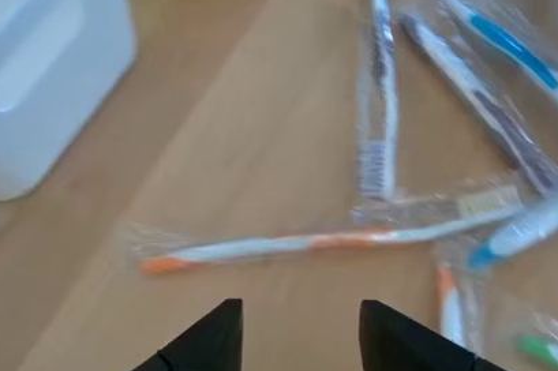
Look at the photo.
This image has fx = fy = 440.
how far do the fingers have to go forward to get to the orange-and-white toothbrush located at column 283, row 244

9.6 cm ahead.

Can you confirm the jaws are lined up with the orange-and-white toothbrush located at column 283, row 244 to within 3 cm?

yes

